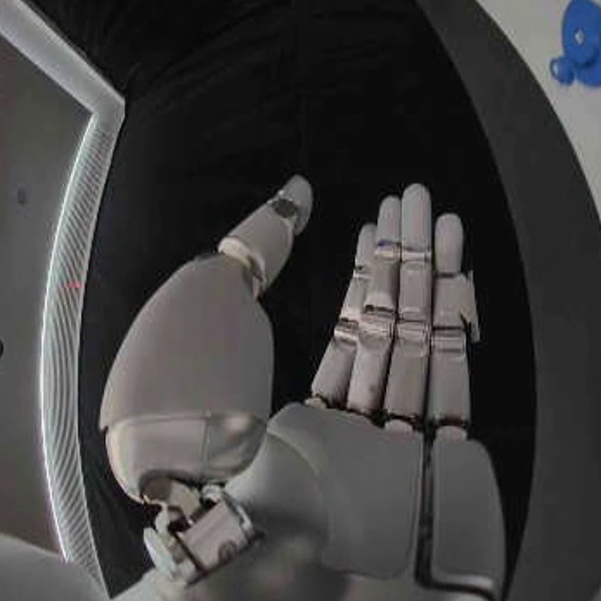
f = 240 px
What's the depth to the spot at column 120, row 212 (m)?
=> 1.170 metres
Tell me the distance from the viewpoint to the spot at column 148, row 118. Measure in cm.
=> 112.5 centimetres
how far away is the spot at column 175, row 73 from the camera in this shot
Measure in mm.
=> 1070 millimetres
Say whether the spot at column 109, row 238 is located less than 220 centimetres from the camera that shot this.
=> Yes
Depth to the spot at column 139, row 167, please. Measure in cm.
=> 112.8 centimetres
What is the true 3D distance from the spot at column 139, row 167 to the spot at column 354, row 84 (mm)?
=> 1270 millimetres
